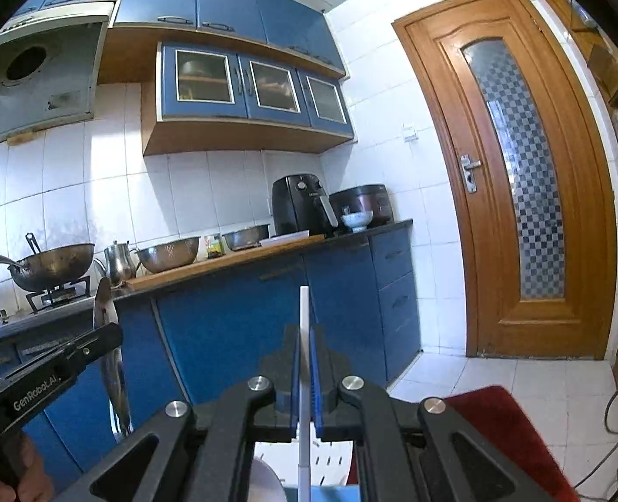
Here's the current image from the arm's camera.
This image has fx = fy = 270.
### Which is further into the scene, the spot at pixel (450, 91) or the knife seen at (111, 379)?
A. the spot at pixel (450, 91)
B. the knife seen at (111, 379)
A.

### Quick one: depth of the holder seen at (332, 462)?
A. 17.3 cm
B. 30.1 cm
A.

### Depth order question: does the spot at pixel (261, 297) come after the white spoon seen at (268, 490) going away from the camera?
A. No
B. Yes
B.

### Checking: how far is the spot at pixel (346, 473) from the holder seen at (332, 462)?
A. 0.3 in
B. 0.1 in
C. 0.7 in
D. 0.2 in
C.

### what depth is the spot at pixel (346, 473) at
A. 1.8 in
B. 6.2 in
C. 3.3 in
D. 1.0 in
B.

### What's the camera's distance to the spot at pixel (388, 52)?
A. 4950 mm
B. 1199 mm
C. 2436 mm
B.

